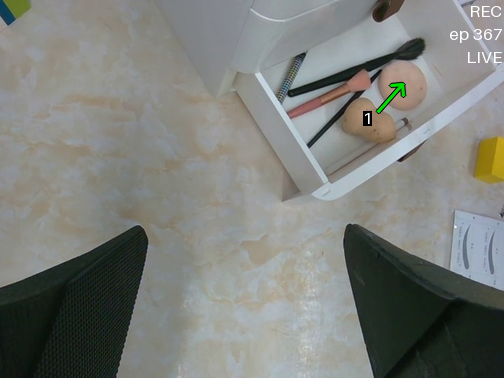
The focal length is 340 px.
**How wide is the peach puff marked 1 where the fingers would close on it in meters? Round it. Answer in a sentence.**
I'd say 0.06 meters.

